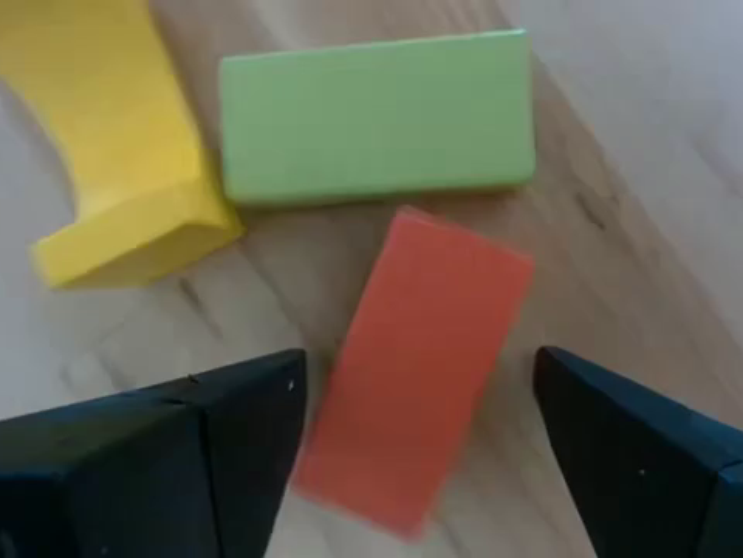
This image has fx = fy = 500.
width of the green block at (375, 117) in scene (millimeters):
29
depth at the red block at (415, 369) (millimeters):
95
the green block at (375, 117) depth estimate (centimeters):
9.5
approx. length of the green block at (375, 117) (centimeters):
5.9
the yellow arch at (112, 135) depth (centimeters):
9.3
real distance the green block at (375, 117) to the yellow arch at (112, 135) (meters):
0.049
